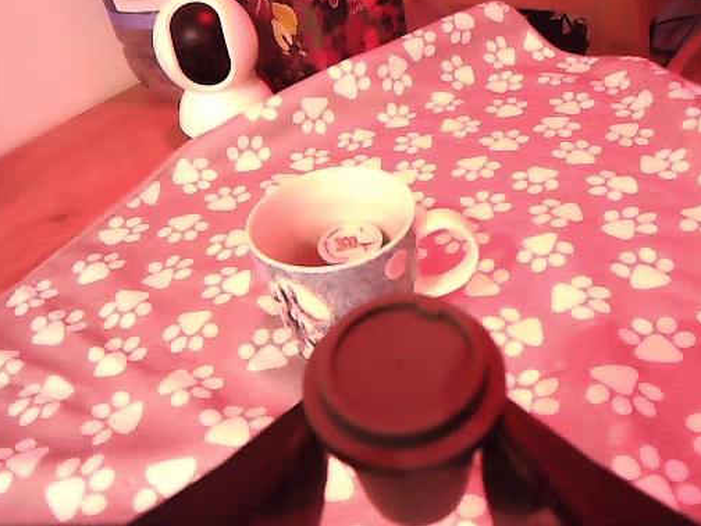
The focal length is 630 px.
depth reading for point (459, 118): 50.9 cm
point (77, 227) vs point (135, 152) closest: point (77, 227)
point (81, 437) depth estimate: 32.2 cm
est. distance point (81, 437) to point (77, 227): 20.6 cm
